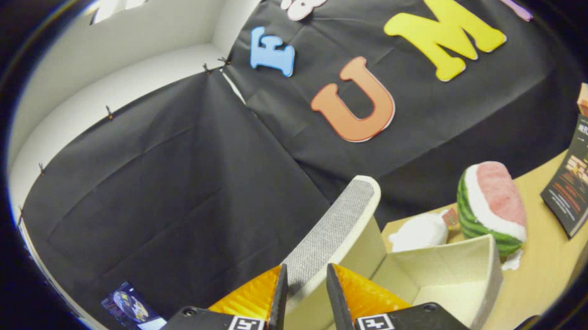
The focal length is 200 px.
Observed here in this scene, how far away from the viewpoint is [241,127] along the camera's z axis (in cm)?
98.6

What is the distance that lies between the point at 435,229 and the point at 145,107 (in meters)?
1.334

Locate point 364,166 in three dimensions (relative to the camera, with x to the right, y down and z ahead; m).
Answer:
(0.277, 0.007, 0.765)

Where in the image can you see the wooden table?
(537, 278)

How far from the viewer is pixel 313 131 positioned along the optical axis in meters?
0.876

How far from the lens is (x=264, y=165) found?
932mm

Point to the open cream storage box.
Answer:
(471, 275)

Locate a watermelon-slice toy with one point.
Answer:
(491, 206)

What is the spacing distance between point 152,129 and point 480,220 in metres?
1.235

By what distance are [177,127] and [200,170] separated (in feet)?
0.940

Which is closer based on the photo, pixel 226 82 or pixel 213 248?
pixel 213 248

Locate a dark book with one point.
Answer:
(578, 178)

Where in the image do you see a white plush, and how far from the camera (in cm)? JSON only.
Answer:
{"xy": [419, 232], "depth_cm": 37.7}

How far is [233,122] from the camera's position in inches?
38.81

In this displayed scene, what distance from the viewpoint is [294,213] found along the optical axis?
87.8cm

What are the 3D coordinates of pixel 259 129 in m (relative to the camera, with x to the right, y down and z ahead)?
(-0.178, -0.208, 1.002)

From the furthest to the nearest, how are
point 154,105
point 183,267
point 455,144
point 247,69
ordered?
point 247,69, point 154,105, point 183,267, point 455,144

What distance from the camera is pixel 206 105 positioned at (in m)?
0.978

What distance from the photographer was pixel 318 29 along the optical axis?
64.0 cm

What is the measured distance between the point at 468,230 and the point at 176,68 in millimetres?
1898

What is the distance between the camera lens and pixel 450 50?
37.0 cm

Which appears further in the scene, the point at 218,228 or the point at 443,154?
the point at 218,228
